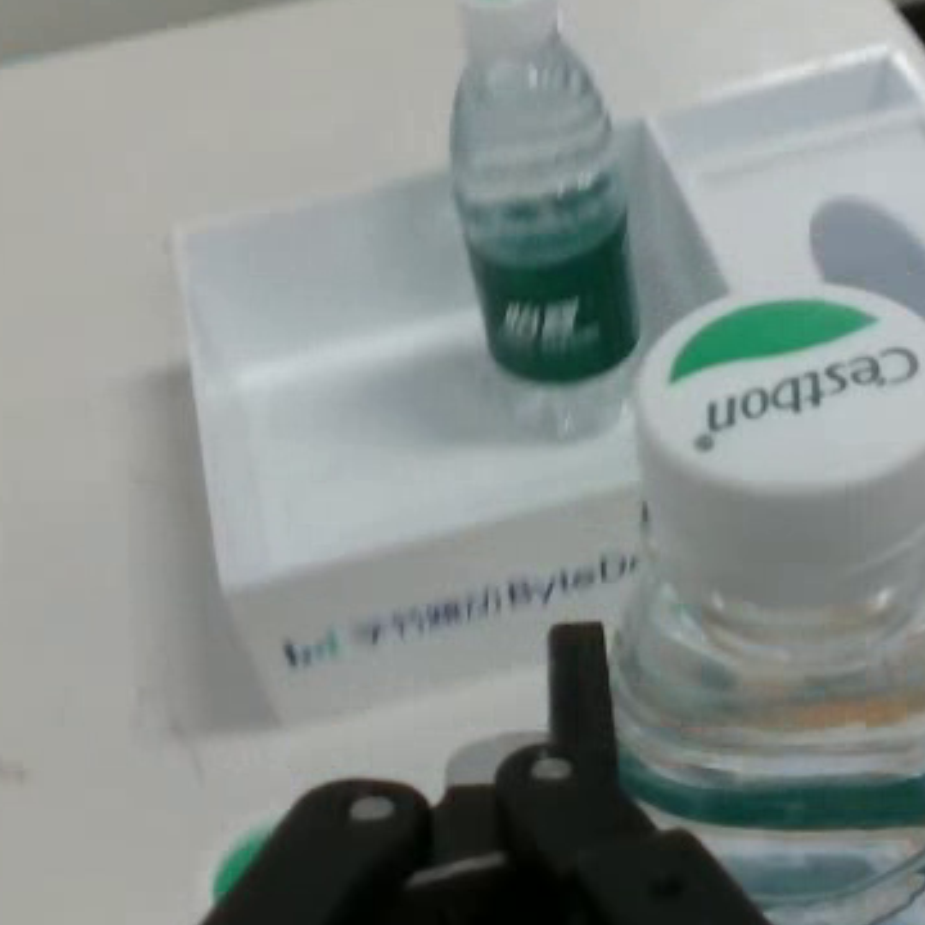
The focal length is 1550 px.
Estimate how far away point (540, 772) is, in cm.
15.1
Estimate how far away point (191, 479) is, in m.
0.623
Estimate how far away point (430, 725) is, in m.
0.529
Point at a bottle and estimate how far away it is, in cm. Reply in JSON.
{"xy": [540, 193], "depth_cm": 52.3}
